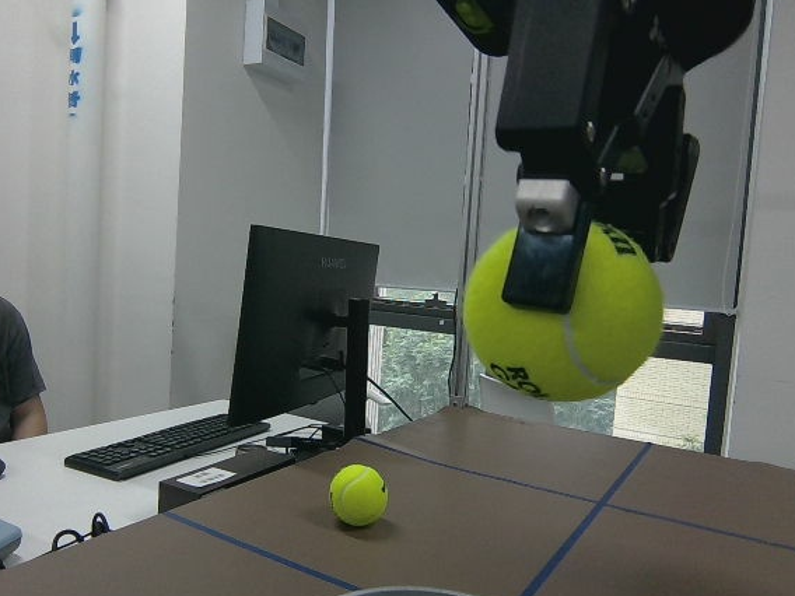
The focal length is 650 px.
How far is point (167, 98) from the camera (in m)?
2.304
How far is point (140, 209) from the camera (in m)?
2.380
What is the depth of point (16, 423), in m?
1.519
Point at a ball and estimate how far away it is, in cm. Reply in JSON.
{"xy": [571, 356], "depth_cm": 20.9}
